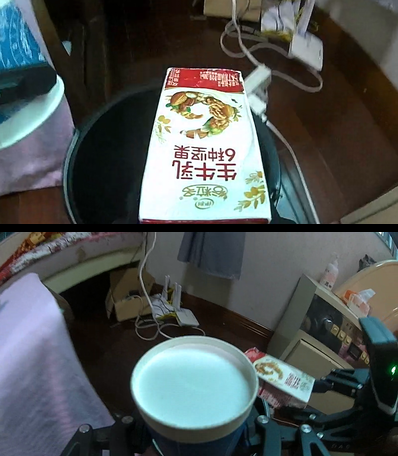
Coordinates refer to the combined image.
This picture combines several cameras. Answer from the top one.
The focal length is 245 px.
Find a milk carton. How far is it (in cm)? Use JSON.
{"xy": [206, 154], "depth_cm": 10.6}
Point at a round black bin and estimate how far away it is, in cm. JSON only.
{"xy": [89, 178], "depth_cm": 28.5}
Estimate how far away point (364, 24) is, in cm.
58.4
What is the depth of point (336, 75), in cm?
66.8
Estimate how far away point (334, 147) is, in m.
0.541
